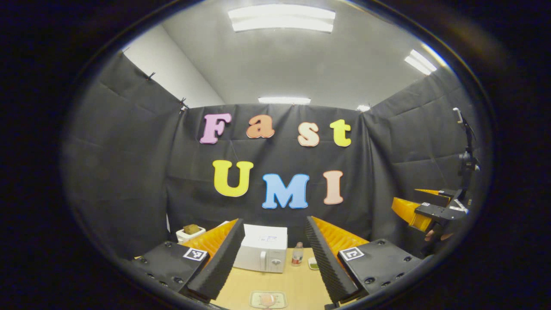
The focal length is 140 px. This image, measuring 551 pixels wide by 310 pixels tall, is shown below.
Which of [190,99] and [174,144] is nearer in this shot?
[174,144]

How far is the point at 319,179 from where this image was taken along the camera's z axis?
1.083 meters

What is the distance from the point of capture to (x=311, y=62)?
73.89 inches

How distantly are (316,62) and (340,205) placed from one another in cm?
260.5

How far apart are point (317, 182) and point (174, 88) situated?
7.790ft

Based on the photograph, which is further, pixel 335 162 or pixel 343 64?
pixel 343 64

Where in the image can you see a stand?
(467, 159)

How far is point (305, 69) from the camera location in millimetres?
2112

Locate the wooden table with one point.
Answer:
(297, 284)

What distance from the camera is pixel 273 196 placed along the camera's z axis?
3.512 ft

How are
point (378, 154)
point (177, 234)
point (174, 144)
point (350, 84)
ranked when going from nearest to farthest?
point (177, 234) → point (378, 154) → point (174, 144) → point (350, 84)

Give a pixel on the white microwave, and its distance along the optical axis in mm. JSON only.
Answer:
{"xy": [263, 254], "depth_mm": 500}

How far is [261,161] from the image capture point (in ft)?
3.708

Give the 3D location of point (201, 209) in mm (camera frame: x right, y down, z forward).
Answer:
(-641, 493, 981)

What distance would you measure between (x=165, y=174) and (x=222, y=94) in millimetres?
2764

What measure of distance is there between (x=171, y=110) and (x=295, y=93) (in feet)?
9.026

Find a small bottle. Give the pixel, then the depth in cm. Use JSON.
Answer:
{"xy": [297, 254], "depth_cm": 57.4}

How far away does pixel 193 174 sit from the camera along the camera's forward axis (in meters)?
1.053

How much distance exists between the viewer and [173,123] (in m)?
1.118

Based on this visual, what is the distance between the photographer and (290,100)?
9.917 feet

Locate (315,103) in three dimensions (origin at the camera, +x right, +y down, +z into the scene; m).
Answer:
(1.010, -1.612, 3.179)
